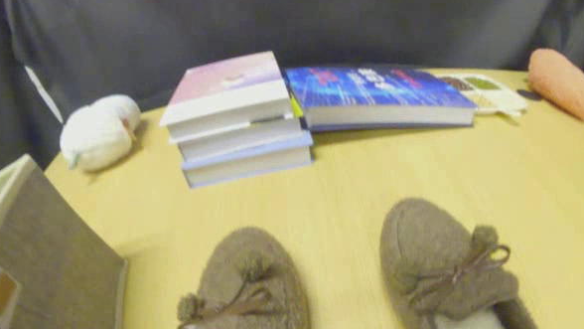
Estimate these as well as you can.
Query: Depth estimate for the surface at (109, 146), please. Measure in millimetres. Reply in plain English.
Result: Roughly 497 mm.
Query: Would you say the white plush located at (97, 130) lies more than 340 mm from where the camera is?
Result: yes
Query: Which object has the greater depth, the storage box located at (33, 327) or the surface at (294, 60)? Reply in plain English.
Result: The surface at (294, 60) is the farther one.
